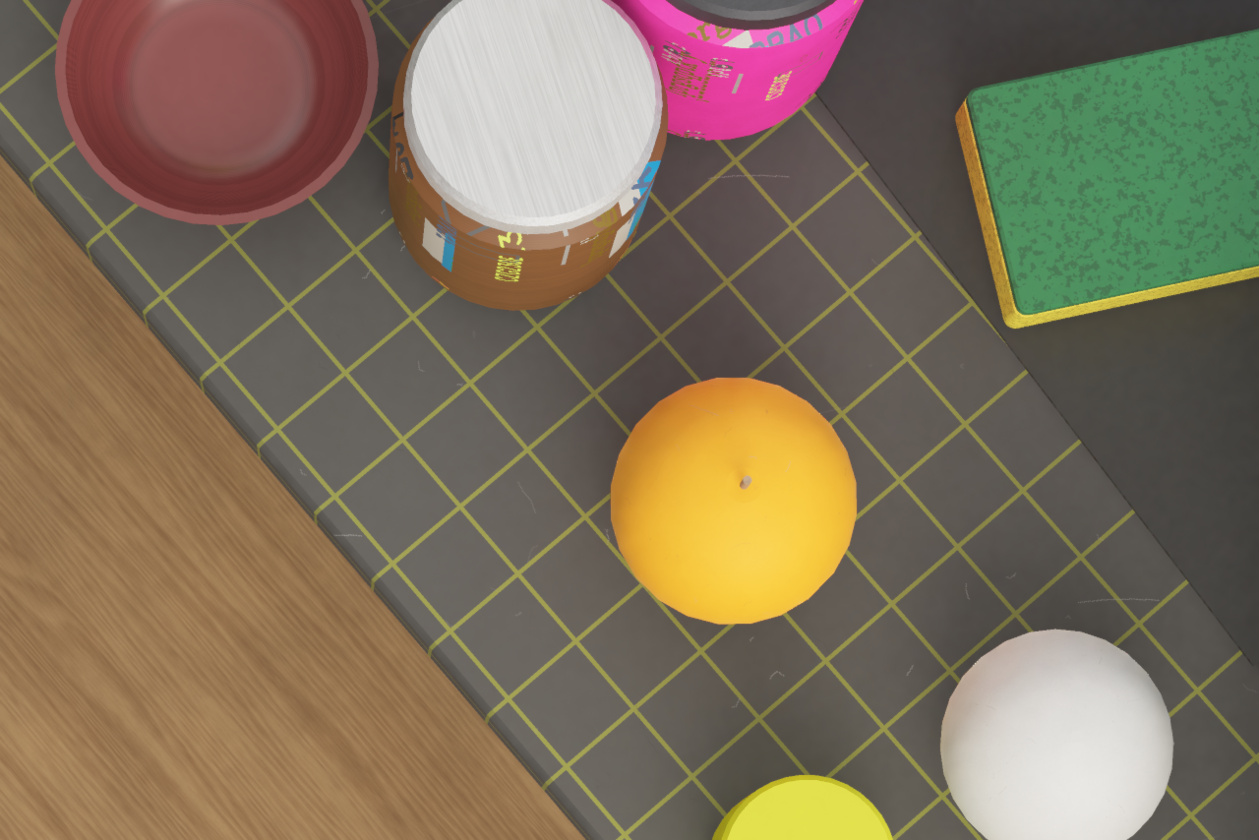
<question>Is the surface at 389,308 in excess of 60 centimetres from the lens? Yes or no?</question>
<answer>yes</answer>
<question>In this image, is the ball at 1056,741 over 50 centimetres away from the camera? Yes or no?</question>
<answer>yes</answer>
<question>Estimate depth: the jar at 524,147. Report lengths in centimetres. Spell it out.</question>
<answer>one hundred thirteen centimetres</answer>
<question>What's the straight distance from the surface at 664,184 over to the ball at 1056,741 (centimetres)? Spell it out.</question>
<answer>twenty-one centimetres</answer>
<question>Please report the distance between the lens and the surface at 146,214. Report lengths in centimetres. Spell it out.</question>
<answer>one hundred twenty-five centimetres</answer>
